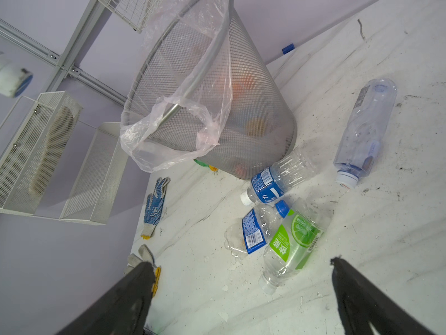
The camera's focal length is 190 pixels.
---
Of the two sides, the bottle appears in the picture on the right.
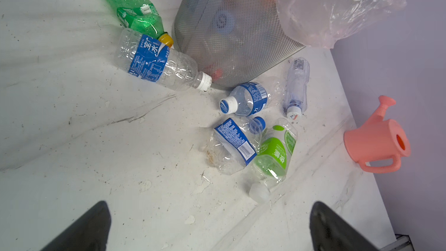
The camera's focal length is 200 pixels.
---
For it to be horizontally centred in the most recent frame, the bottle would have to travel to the right.
